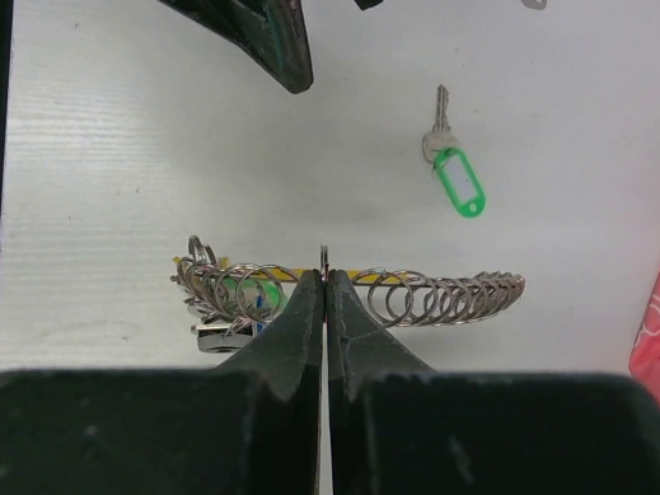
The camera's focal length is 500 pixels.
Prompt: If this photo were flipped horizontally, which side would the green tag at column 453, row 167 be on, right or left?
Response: left

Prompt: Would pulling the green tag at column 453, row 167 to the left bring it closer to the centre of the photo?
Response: yes

